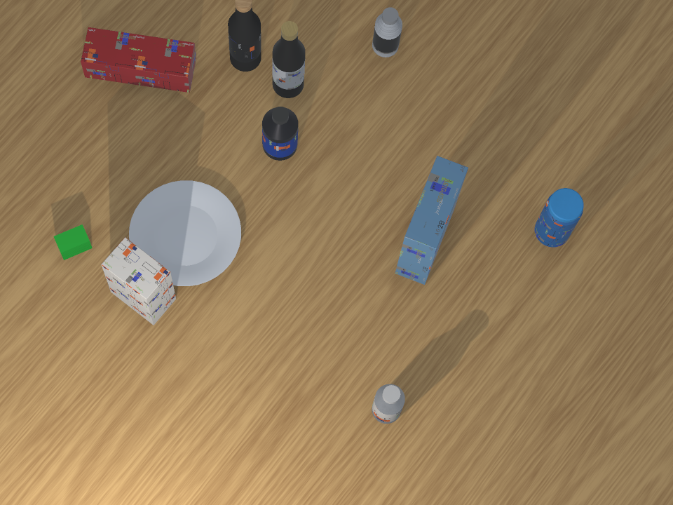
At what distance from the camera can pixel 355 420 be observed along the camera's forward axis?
2668 mm

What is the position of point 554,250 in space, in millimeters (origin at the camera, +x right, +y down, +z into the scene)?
(402, -5, 2784)

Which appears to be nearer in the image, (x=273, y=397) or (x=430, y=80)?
(x=273, y=397)

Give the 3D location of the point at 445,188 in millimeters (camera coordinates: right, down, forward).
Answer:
(188, -110, 2589)

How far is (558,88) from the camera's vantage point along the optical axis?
2886mm

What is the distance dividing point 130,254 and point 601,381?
0.872 m

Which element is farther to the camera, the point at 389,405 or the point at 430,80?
the point at 430,80

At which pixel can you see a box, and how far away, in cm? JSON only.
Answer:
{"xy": [139, 280], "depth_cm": 255.8}

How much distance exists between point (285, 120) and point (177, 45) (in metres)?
0.279

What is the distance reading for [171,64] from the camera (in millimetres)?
2792

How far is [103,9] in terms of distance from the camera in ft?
9.510

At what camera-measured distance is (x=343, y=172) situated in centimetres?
281.4

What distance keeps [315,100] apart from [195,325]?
494 millimetres

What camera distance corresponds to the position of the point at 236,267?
274.7cm

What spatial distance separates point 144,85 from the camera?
2851 mm

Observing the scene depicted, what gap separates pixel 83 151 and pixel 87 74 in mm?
151

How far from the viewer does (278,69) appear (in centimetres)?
274.9
